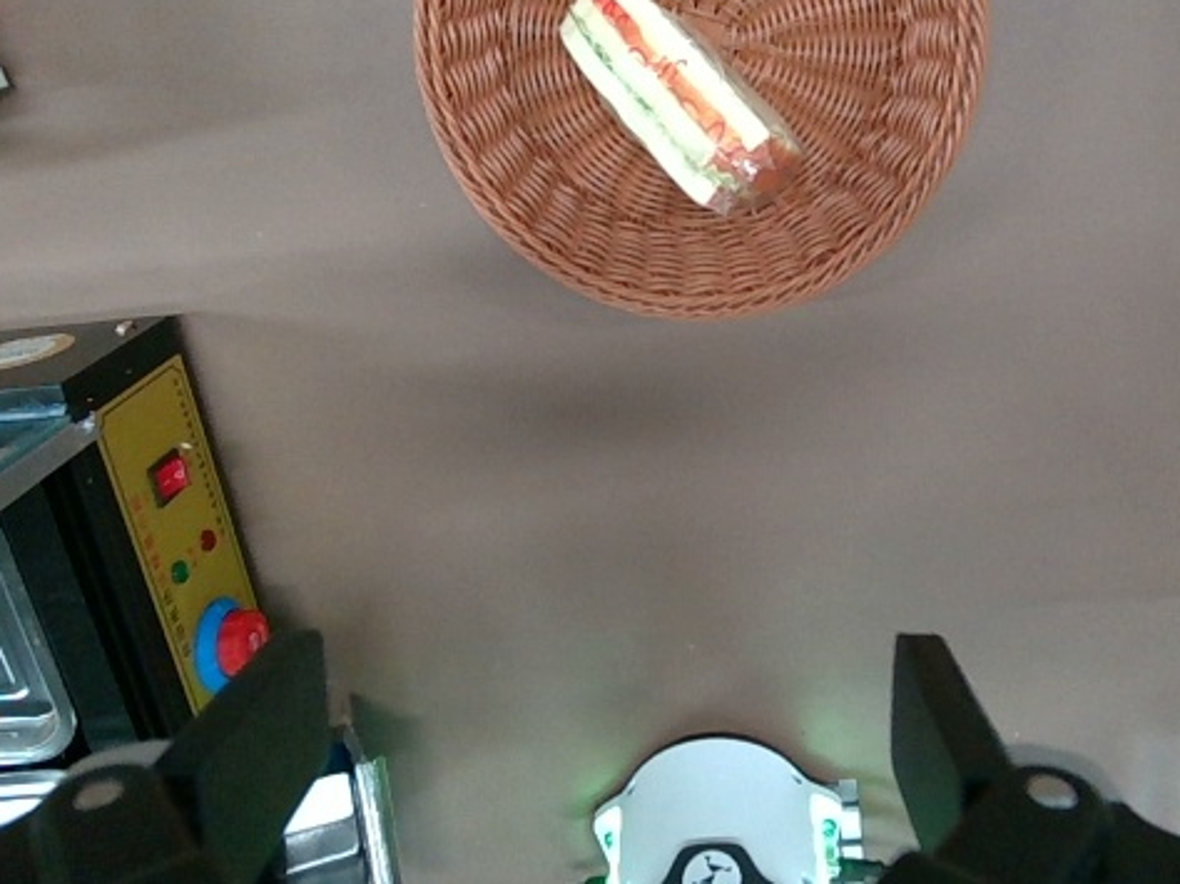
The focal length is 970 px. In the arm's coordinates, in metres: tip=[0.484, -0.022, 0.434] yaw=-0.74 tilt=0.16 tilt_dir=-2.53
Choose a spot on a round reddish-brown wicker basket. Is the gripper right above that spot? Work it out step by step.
Round reddish-brown wicker basket: at (509, 103)
Going straight down, the gripper lands at: (687, 199)
Gap right in the picture ≈ -0.100 m
Gap up in the picture ≈ 0.056 m
Picture right, in the arm's axes = (cos(yaw), sin(yaw)) = (cos(-0.74), sin(-0.74)) = (0.738, -0.674)
Picture up, in the arm's axes = (-sin(yaw), cos(yaw)) = (0.674, 0.738)
Move = gap right × picture right + gap up × picture up = -0.100 × (0.738, -0.674) + 0.056 × (0.674, 0.738) = (-0.036, 0.109) m
Target = tip + move = (0.484, -0.022) + (-0.036, 0.109) = (0.448, 0.087) m
Distance to move = √((-0.036)² + 0.109²) = 0.115 m
Lined up (within 0.02 m)? 0.115 ≥ 0.02, so no
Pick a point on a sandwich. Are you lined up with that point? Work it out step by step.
Sandwich: at (678, 90)
Going straight down, the gripper lands at: (687, 199)
Gap right in the picture ≈ -0.001 m
Gap up in the picture ≈ 0.068 m
Picture right, in the arm's axes = (cos(yaw), sin(yaw)) = (cos(-0.74), sin(-0.74)) = (0.738, -0.674)
Picture up, in the arm's axes = (-sin(yaw), cos(yaw)) = (0.674, 0.738)
Move = gap right × picture right + gap up × picture up = -0.001 × (0.738, -0.674) + 0.068 × (0.674, 0.738) = (0.045, 0.051) m
Target = tip + move = (0.484, -0.022) + (0.045, 0.051) = (0.529, 0.029) m
Distance to move = √(0.045² + 0.051²) = 0.068 m
Lined up (within 0.02 m)? 0.068 ≥ 0.02, so no
